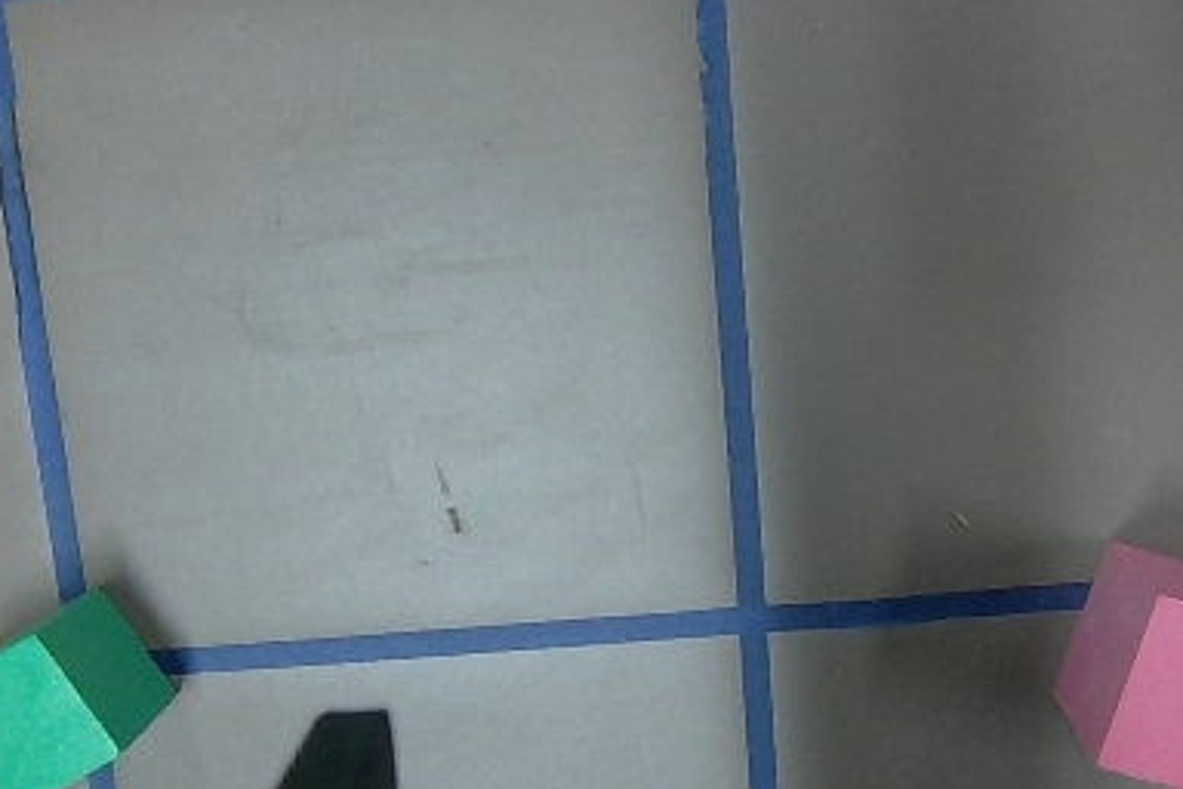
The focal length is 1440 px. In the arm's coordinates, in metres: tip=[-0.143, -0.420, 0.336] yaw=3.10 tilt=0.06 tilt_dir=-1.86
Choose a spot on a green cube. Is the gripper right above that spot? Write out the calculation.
Green cube: pixel (32, 719)
Going straight down, the gripper lands at: (766, 354)
Offset right in the picture ≈ -0.237 m
Offset up in the picture ≈ -0.107 m
Picture right, in the arm's axes = (cos(yaw), sin(yaw)) = (cos(3.10), sin(3.10)) = (-0.999, 0.042)
Picture up, in the arm's axes = (-sin(yaw), cos(yaw)) = (-0.042, -0.999)
Move = offset right × picture right + offset up × picture up = -0.237 × (-0.999, 0.042) + (-0.107) × (-0.042, -0.999) = (0.241, 0.097) m
Goal = tip + move = (-0.143, -0.420) + (0.241, 0.097) = (0.098, -0.323) m
Length of the move = √(0.241² + 0.097²) = 0.260 m
Lined up (within 0.02 m)? 0.260 ≥ 0.02, so no
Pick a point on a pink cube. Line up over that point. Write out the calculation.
Pink cube: pixel (1181, 658)
Going straight down, the gripper lands at: (766, 354)
Offset right in the picture ≈ 0.126 m
Offset up in the picture ≈ -0.090 m
Picture right, in the arm's axes = (cos(yaw), sin(yaw)) = (cos(3.10), sin(3.10)) = (-0.999, 0.042)
Picture up, in the arm's axes = (-sin(yaw), cos(yaw)) = (-0.042, -0.999)
Move = offset right × picture right + offset up × picture up = 0.126 × (-0.999, 0.042) + (-0.090) × (-0.042, -0.999) = (-0.122, 0.095) m
Goal = tip + move = (-0.143, -0.420) + (-0.122, 0.095) = (-0.265, -0.325) m
Length of the move = √((-0.122)² + 0.095²) = 0.155 m
Lined up before the move (within 0.02 m)? 0.155 ≥ 0.02, so no
